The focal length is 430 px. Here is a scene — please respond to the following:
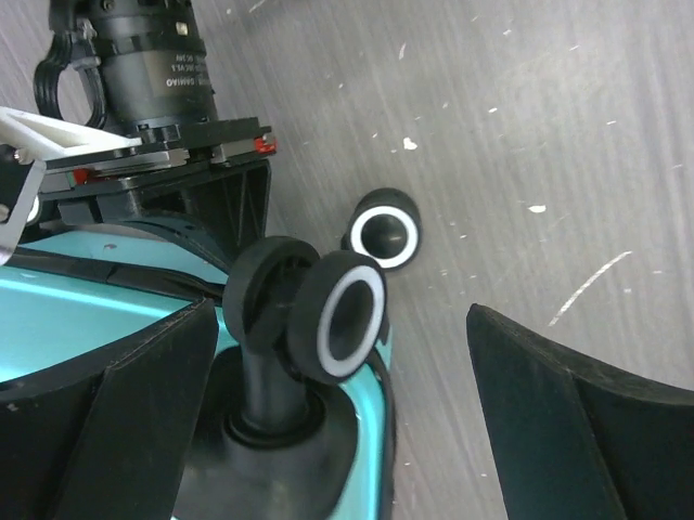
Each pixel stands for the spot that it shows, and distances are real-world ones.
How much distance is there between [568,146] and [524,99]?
46 millimetres

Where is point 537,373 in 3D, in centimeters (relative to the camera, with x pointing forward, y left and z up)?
(9.4, -4.2, -2.5)

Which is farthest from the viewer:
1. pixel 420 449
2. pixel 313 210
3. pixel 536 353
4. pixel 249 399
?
pixel 420 449

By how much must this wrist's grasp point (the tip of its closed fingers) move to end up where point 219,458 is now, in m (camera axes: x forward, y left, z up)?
(0.023, 0.050, -0.064)

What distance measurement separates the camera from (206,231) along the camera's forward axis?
0.219 metres

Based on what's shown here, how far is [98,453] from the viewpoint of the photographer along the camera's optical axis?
0.255ft

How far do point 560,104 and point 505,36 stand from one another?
0.059 metres

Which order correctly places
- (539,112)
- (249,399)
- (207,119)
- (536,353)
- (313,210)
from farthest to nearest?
(313,210), (539,112), (207,119), (249,399), (536,353)

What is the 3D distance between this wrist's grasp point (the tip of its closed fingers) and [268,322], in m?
0.037

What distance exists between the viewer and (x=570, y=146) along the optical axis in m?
0.296

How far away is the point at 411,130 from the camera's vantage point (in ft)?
1.044

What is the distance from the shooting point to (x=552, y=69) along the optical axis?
0.930ft

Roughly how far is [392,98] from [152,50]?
0.582ft

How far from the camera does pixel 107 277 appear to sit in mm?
274

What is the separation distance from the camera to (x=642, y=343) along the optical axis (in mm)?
329

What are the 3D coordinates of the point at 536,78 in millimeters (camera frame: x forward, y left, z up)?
(287, -129, 125)

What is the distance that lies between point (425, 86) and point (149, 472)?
291 mm

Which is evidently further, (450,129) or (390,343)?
(390,343)

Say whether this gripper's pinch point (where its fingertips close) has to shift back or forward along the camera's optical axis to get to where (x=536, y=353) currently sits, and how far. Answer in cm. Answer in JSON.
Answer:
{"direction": "back", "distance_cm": 5.3}

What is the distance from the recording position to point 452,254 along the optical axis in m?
0.341

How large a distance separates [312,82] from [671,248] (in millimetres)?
290

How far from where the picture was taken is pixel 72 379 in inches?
3.03

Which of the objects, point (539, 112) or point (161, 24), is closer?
point (161, 24)

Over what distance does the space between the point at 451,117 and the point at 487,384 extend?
0.767ft

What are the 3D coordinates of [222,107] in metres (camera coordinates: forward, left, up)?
(0.348, 0.102, 0.127)

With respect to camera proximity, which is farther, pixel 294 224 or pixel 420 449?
pixel 420 449

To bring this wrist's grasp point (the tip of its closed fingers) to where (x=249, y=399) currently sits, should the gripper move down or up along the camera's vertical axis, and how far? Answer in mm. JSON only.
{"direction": "down", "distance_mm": 40}
